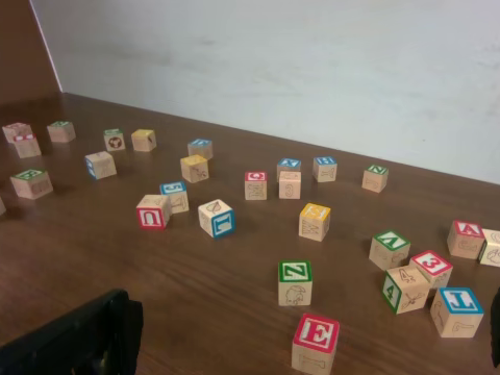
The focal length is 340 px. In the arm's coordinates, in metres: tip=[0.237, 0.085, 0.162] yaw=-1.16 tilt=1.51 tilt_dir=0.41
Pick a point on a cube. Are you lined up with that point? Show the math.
Cube: at (456, 311)
Going straight down, the gripper lands: below the image
Gap right in the image ≈ 0.136 m
Gap up in the image ≈ 0.134 m
Image right, in the arm's axes = (cos(yaw), sin(yaw)) = (cos(-1.16), sin(-1.16)) = (0.399, -0.917)
Image up, in the arm's axes = (-sin(yaw), cos(yaw)) = (0.917, 0.399)
Move = gap right · image right + gap up · image up = 0.136 · (0.399, -0.917) + 0.134 · (0.917, 0.399) = (0.177, -0.071) m
Target = tip + move = (0.237, 0.085) + (0.177, -0.071) = (0.414, 0.014) m
Distance to move = √(0.177² + (-0.071)²) = 0.191 m
Lined up (within 0.02 m)? 0.191 ≥ 0.02, so no
